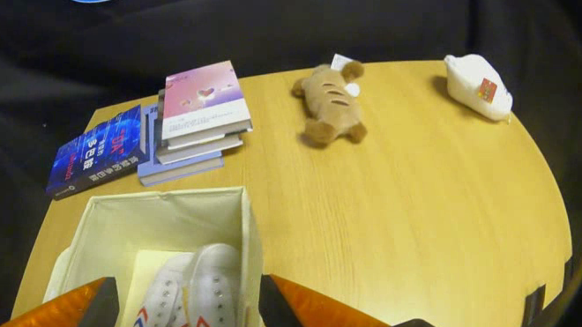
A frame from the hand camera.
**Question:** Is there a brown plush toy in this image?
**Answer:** Yes

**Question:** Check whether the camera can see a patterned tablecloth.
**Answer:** No

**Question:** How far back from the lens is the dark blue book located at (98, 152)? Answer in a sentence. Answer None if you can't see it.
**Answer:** The depth is 0.50 metres.

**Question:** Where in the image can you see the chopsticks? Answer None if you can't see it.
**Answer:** None

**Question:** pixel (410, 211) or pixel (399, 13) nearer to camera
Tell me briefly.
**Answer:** Closer: pixel (410, 211)

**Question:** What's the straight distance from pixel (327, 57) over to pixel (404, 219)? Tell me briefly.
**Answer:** Roughly 0.58 metres.

